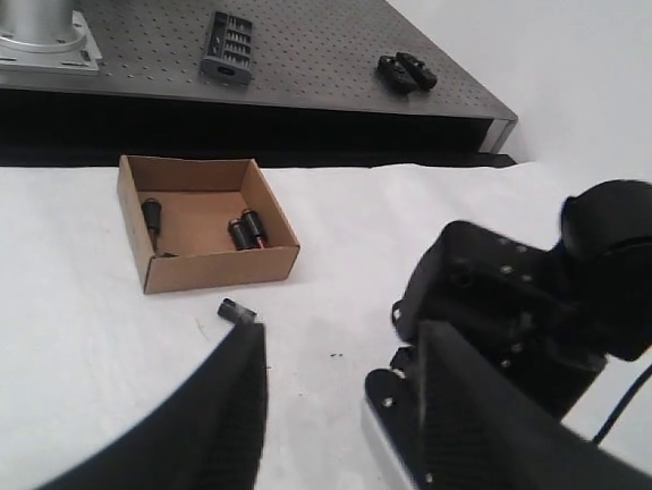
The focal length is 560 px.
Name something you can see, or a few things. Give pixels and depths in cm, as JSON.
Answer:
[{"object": "white-covered counter", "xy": [64, 339], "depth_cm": 47.0}, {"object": "short dark cylindrical sleeve", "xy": [235, 312], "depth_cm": 53.2}, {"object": "shallow brown cardboard box", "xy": [216, 268], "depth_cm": 53.5}]

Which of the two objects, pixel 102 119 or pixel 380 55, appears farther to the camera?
pixel 380 55

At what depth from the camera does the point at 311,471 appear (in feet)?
1.496

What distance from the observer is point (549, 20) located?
0.939 metres

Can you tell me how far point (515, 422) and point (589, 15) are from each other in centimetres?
97.3

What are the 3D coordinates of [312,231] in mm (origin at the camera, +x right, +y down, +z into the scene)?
(-16, -16, 675)

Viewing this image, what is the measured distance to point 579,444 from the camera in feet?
0.245

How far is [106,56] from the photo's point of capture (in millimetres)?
702

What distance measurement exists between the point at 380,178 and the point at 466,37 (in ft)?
1.568

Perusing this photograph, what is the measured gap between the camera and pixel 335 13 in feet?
3.647

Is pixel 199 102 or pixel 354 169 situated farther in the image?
pixel 354 169

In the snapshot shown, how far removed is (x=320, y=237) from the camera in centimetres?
67.0

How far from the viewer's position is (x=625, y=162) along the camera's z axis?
2.822 ft

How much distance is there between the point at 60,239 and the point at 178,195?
13.8 centimetres

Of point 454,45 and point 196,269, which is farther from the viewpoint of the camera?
point 454,45

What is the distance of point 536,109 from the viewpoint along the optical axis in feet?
3.240

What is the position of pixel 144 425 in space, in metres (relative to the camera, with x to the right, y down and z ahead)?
(-0.025, 0.025, 0.081)

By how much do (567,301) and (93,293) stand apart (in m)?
0.410
